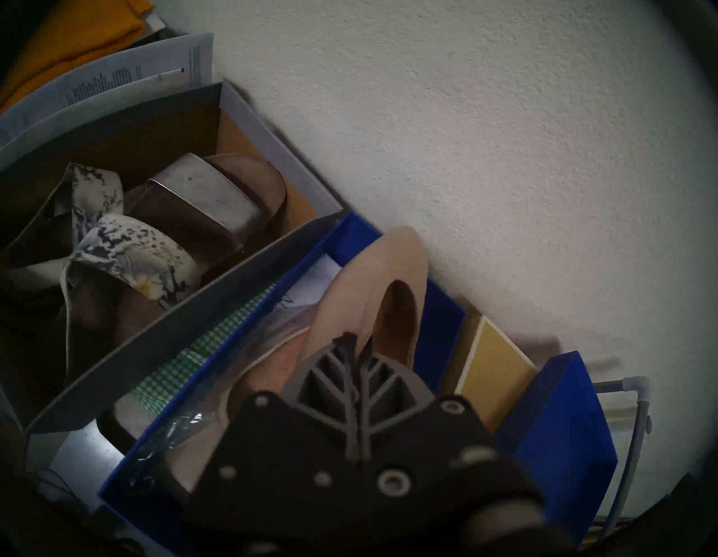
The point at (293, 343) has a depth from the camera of 267 mm.
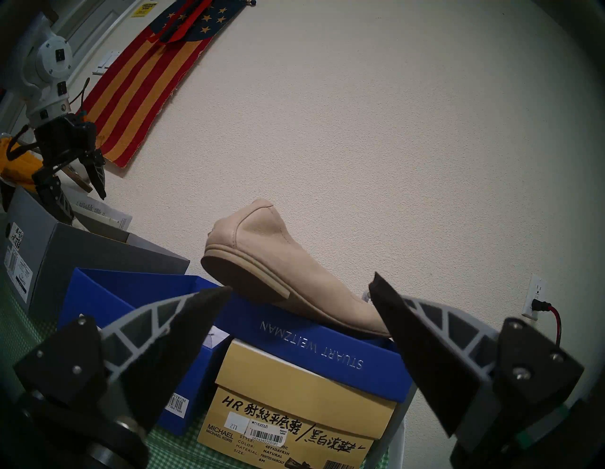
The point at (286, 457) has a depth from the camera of 145 mm.
